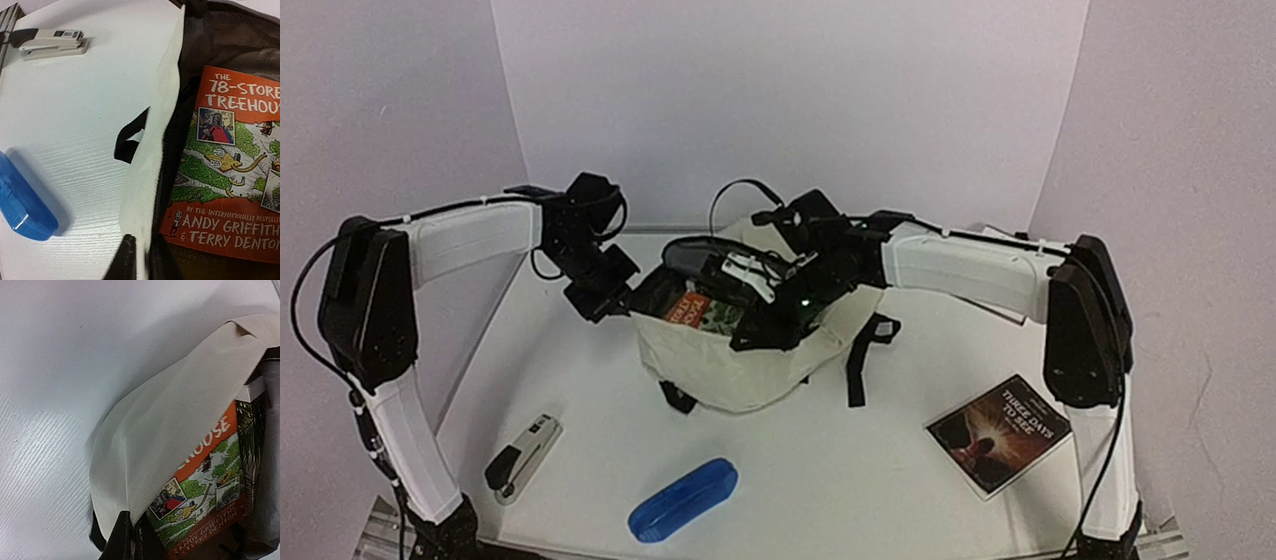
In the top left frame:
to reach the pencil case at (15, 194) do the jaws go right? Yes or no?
no
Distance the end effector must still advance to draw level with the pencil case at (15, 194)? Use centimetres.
8.7 centimetres
